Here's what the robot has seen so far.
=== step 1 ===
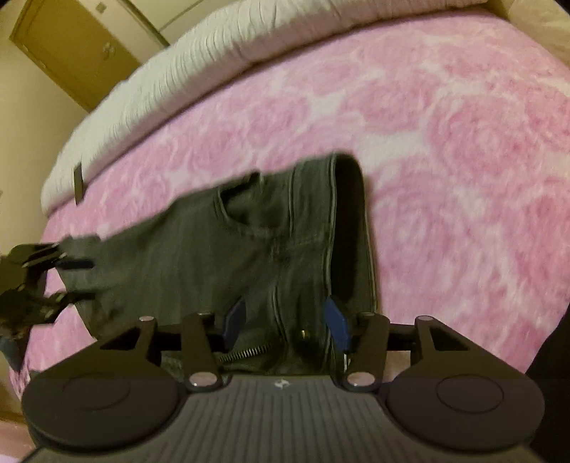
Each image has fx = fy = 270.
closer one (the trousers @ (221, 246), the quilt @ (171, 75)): the trousers
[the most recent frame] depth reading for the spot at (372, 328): 8.6 cm
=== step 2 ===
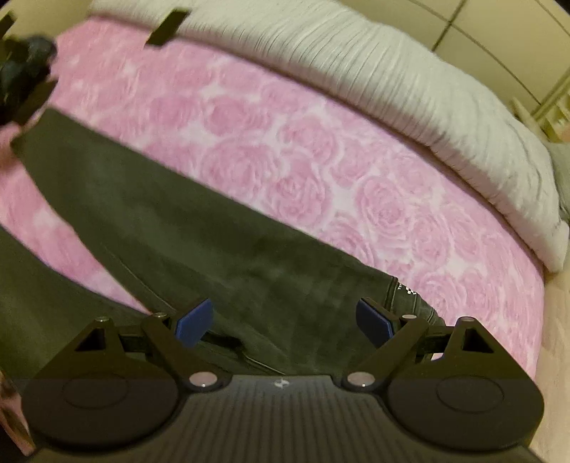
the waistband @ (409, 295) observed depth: 36.8 cm
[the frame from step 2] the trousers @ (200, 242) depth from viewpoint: 32.1 cm
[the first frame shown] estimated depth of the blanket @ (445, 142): 19.6 cm
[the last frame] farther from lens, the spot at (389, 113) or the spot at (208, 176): the spot at (389, 113)
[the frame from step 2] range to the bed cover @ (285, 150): 44.2 cm
